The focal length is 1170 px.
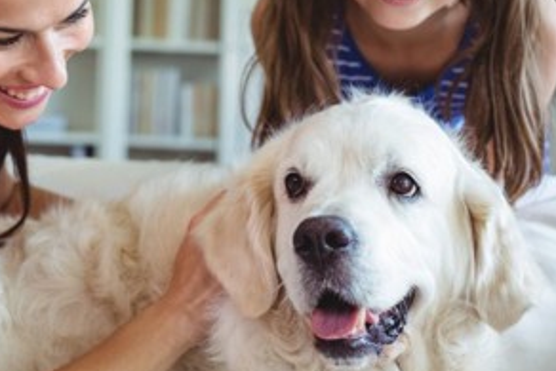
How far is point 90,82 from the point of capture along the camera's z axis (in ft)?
19.9

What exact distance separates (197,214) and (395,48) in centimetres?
92

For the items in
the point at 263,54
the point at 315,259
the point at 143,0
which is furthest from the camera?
the point at 143,0

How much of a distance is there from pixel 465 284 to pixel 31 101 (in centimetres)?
68

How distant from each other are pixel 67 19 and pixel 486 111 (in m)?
1.07

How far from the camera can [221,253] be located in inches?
67.8

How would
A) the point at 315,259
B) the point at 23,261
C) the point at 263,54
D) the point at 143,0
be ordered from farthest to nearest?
the point at 143,0
the point at 263,54
the point at 23,261
the point at 315,259

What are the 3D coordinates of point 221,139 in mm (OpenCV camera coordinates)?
(-286, -233, 5940)

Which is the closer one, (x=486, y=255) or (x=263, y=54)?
(x=486, y=255)

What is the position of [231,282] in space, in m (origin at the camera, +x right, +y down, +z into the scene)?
(-0.07, 0.14, 1.71)

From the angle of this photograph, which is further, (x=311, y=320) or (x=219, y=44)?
(x=219, y=44)

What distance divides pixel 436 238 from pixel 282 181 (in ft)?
0.77

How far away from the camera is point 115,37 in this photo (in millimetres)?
5903

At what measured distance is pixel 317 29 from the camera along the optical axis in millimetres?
2614

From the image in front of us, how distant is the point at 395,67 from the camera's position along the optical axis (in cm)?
265

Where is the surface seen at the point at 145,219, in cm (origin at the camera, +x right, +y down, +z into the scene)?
(-23, 6, 200)

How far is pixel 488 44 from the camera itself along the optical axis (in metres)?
2.49

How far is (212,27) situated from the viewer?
19.7ft

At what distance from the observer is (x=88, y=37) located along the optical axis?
1696 mm

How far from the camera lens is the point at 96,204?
6.71ft

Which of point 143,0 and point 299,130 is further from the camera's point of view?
point 143,0

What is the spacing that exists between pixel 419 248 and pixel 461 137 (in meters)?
0.50

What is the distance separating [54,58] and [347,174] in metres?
0.44
